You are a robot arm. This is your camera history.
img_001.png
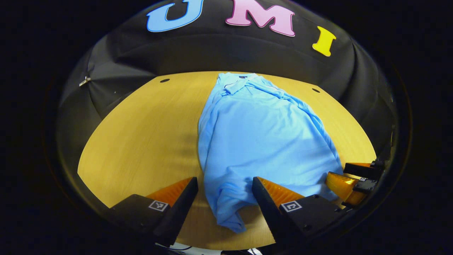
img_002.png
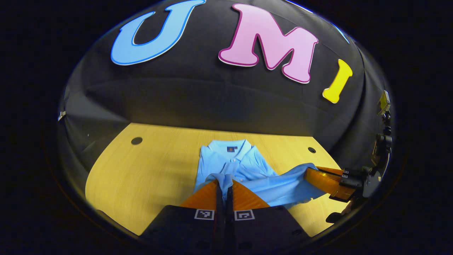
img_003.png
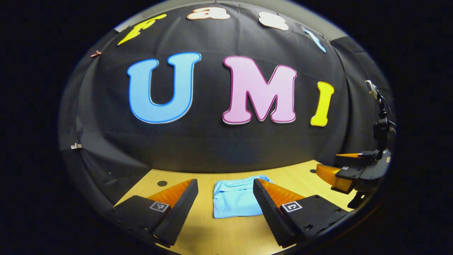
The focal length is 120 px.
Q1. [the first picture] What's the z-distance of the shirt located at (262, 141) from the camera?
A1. 209 millimeters.

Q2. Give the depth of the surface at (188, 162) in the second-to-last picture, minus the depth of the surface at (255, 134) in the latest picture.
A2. -146 millimeters.

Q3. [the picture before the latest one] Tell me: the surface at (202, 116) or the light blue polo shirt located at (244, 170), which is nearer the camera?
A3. The light blue polo shirt located at (244, 170).

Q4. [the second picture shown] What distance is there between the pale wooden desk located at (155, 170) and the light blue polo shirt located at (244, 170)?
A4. 269 millimeters.

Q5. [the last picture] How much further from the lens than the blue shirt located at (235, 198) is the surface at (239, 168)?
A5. 174 millimeters.

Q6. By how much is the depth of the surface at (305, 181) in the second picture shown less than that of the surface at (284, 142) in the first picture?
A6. 54 millimeters.

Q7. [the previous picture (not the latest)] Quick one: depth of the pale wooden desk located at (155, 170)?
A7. 271 millimeters.

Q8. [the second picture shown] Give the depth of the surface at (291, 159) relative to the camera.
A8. 405 millimeters.

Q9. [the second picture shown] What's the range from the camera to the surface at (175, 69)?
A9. 263 millimeters.

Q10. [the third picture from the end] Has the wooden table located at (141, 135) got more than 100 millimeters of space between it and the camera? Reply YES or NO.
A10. YES.

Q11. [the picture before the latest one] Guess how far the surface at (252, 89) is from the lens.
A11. 345 millimeters.

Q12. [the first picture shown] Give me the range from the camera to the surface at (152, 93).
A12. 365 millimeters.

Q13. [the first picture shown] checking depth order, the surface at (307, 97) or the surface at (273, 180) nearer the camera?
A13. The surface at (273, 180).

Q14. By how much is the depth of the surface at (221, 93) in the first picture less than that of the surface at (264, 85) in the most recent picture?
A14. 88 millimeters.

